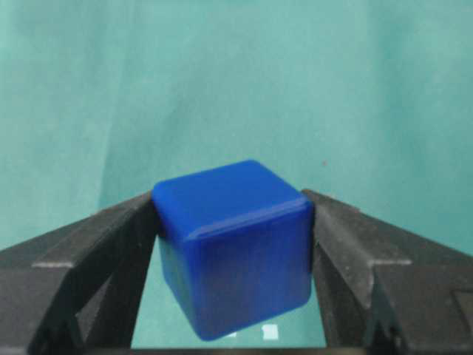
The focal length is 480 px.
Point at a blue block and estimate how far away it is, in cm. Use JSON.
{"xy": [232, 248], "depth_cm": 12.7}
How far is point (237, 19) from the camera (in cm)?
30.0
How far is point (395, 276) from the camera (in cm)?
8.4
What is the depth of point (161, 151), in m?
0.268
